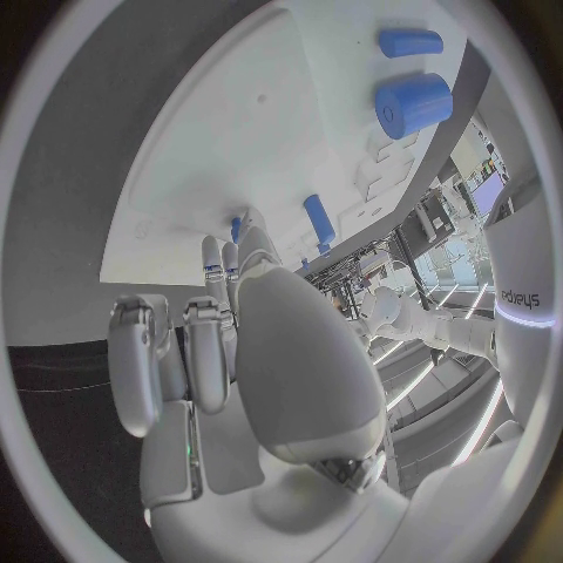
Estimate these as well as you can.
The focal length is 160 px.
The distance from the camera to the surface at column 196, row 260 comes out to 17cm.
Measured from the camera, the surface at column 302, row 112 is 7cm away.
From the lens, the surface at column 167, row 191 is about 8cm away.
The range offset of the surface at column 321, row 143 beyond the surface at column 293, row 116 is 2cm.
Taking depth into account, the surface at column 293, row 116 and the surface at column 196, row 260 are 15cm apart.
